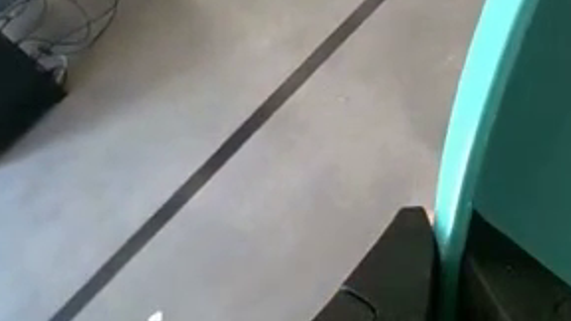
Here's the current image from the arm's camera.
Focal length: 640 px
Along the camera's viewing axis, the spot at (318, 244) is 1.7 m out.
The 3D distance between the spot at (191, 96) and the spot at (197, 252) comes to 0.7 m.
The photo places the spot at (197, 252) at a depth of 2.0 m.
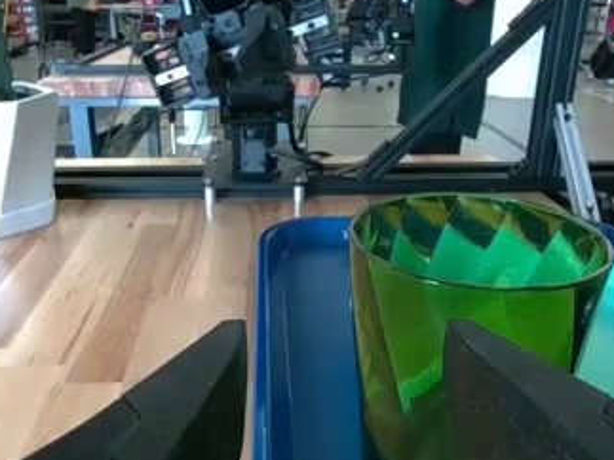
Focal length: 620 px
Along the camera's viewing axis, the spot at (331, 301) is 0.5 m out.
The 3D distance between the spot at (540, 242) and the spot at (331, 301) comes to 0.3 m.
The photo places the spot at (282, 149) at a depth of 0.8 m.
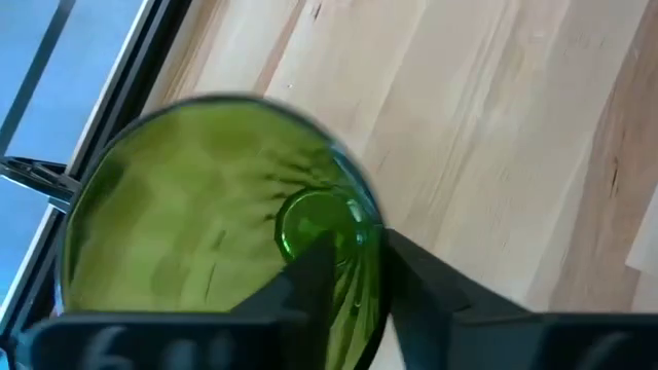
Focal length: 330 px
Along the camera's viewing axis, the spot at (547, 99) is 0.2 m out.
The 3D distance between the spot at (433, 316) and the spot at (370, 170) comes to 0.2 m.
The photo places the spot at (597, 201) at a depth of 0.2 m.
